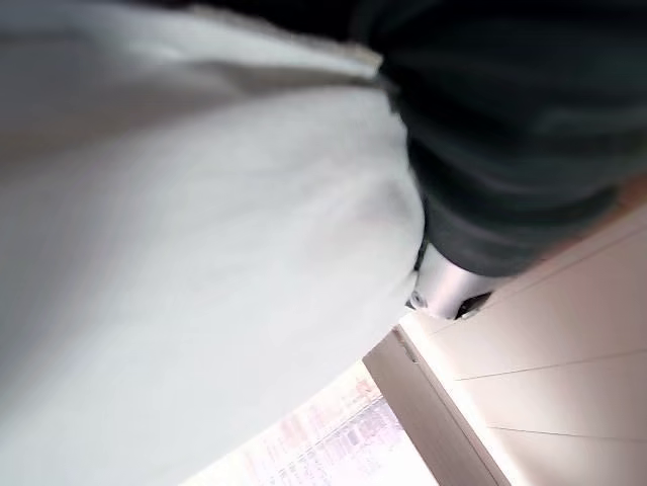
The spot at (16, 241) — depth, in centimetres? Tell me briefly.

The depth of the spot at (16, 241) is 7.0 centimeters.

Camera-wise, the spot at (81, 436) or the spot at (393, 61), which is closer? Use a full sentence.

Comparing how far the spot at (81, 436) and the spot at (393, 61) are from the camera, the nearer is the spot at (393, 61).

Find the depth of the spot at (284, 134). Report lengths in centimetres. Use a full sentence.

In camera coordinates, the spot at (284, 134) has a depth of 8.7 centimeters.

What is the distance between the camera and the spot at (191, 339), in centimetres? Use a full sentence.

Looking through the camera, the spot at (191, 339) is about 10.8 centimeters away.

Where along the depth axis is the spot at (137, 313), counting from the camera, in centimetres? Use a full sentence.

From the viewpoint of this photo, the spot at (137, 313) is 9.3 centimeters away.

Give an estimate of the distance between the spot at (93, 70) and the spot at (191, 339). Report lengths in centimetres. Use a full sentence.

A straight line from the spot at (93, 70) to the spot at (191, 339) would be 7.9 centimeters long.

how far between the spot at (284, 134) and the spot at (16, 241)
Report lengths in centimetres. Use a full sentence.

Taking depth into account, the spot at (284, 134) and the spot at (16, 241) are 6.7 centimeters apart.

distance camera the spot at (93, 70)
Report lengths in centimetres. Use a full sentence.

Measured from the camera, the spot at (93, 70) is 6.5 centimeters away.

